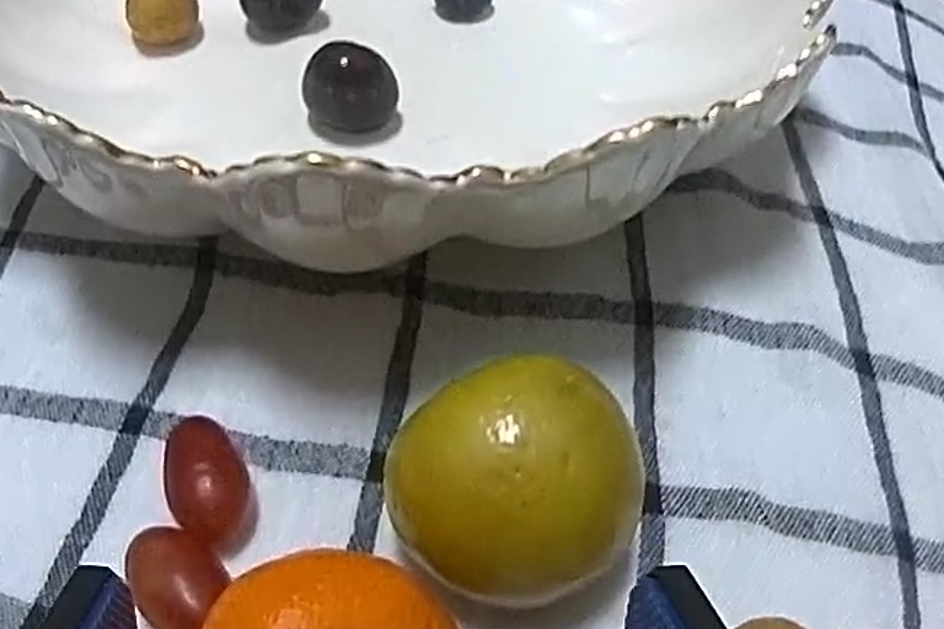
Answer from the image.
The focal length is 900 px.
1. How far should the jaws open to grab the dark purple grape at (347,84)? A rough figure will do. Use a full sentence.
The physical width of the dark purple grape at (347,84) comes out to 0.03 m.
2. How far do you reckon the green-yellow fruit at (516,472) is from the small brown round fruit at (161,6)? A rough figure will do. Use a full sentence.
The segment joining the green-yellow fruit at (516,472) and the small brown round fruit at (161,6) has a length of 0.21 m.
